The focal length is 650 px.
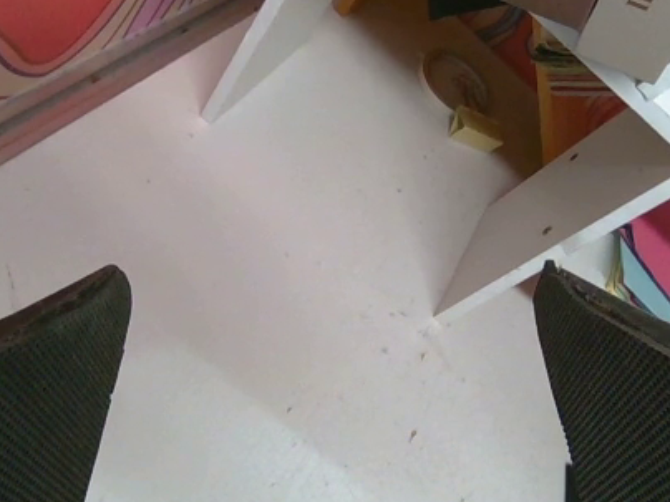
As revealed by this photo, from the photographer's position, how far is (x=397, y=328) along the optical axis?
506 mm

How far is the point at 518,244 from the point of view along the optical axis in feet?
1.585

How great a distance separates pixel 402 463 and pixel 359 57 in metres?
0.377

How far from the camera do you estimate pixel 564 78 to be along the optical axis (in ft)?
1.811

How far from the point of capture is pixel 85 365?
4.98 inches

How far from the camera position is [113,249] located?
1.380 feet

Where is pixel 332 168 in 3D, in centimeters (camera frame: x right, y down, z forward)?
(-0.2, -7.0, 54.5)

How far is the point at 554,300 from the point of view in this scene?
135mm

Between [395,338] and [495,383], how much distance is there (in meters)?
0.096

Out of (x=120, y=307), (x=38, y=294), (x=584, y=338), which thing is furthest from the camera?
(x=38, y=294)

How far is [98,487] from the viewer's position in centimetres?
36.0

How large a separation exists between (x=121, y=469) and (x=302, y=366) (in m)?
0.133

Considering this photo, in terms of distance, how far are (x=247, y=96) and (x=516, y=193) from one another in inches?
9.89

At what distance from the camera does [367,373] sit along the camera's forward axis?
0.475 m

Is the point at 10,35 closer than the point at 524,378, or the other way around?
the point at 10,35

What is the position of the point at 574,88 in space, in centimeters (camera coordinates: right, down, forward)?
(21.0, -14.2, 55.9)

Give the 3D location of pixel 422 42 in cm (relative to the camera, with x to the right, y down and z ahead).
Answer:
(9.5, -22.7, 69.3)

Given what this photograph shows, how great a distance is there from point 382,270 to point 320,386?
0.115m

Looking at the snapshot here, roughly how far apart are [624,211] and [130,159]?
326mm

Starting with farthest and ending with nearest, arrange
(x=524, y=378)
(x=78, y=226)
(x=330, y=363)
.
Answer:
(x=524, y=378) > (x=330, y=363) > (x=78, y=226)

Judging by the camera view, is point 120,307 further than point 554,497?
No

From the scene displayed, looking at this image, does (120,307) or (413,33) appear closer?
(120,307)

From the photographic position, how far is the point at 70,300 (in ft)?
0.396
